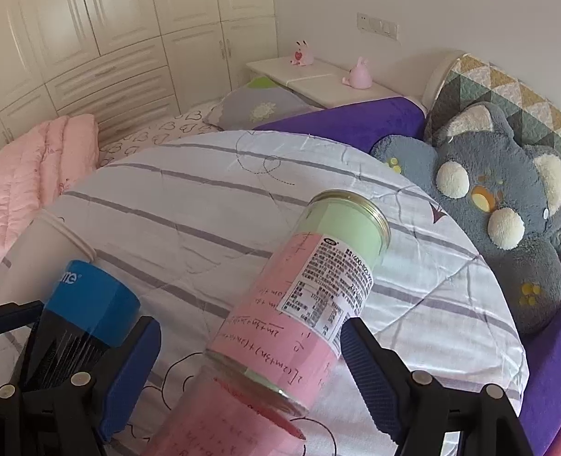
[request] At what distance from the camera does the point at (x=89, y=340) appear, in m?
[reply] 0.131
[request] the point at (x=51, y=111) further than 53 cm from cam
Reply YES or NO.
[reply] YES
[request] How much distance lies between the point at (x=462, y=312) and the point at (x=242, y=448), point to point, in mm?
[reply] 187
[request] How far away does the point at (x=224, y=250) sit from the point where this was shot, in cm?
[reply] 23.4
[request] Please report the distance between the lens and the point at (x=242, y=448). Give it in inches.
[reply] 3.7
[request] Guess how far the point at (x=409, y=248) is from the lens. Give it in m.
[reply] 0.229
